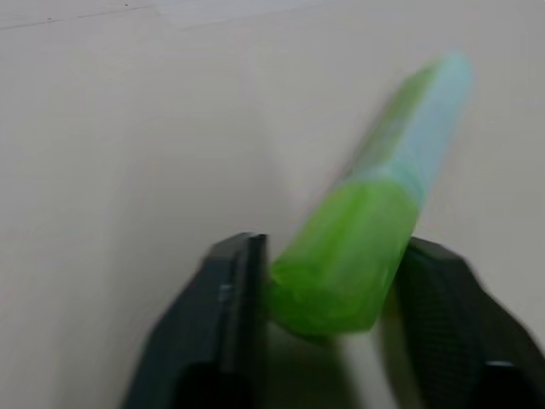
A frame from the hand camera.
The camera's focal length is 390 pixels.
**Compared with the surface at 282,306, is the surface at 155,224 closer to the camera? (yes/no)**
no

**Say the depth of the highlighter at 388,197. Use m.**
about 0.089 m

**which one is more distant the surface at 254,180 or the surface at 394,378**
the surface at 254,180

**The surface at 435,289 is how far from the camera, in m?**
about 0.069 m

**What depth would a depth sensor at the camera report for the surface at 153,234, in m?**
about 0.110 m

